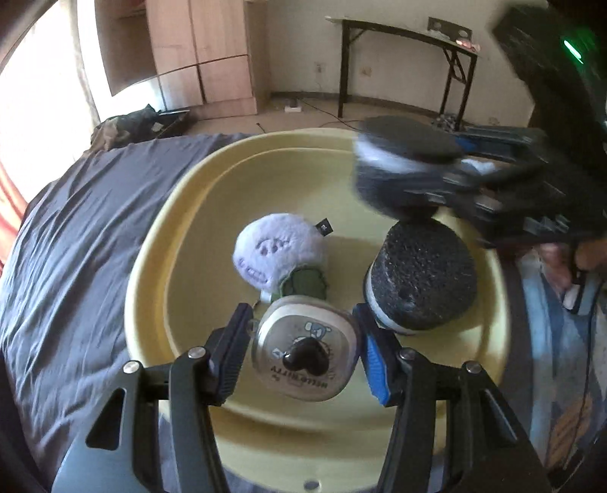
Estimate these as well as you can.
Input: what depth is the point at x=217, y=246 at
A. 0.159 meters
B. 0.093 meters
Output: A
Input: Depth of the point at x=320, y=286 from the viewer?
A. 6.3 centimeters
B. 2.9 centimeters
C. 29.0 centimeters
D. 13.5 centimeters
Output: D
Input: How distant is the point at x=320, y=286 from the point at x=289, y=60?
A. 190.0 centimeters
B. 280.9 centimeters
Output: A
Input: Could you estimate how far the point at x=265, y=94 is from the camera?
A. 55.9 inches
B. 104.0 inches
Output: A
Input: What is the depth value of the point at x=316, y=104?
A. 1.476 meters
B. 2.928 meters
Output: A
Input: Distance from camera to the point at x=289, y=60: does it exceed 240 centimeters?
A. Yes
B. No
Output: B
